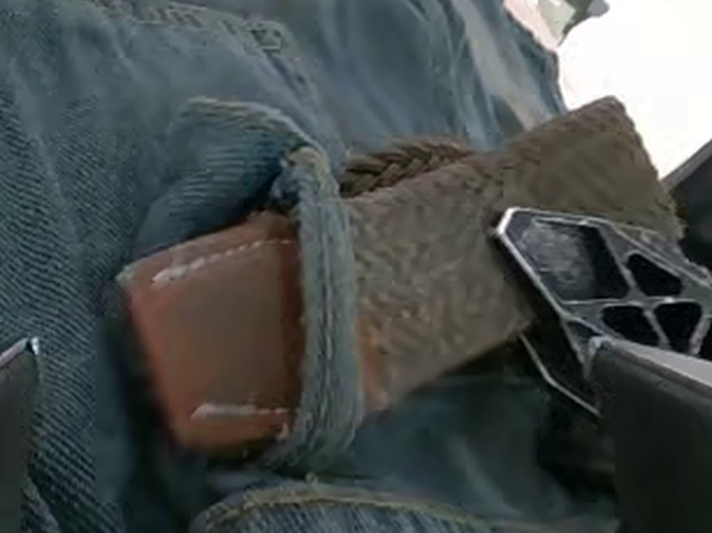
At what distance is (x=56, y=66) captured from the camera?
141 millimetres

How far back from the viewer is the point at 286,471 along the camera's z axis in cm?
11.7

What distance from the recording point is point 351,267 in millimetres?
124

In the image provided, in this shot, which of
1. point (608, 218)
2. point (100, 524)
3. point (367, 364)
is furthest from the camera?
point (608, 218)

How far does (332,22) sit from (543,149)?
111mm

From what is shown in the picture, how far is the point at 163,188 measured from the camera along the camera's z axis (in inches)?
5.38

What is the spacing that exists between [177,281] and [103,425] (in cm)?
2.1

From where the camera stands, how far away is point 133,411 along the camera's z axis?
118mm

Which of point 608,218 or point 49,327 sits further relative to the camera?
point 608,218

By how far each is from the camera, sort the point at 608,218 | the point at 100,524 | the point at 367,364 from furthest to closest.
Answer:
the point at 608,218
the point at 367,364
the point at 100,524

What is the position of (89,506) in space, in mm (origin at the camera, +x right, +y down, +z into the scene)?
(-31, 28, 104)

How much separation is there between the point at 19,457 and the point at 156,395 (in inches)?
1.04

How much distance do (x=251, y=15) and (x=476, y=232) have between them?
0.307 ft

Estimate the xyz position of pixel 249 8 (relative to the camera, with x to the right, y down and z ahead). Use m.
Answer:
(-0.026, -0.061, 0.218)

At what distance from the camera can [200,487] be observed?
4.51 inches

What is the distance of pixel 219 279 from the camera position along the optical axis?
11.7 cm

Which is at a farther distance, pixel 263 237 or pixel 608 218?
pixel 608 218

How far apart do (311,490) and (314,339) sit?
1.9 cm

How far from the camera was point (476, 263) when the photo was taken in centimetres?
15.3

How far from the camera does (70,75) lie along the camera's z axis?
0.143 meters

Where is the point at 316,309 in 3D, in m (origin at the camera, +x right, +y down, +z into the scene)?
(-0.005, 0.006, 0.119)
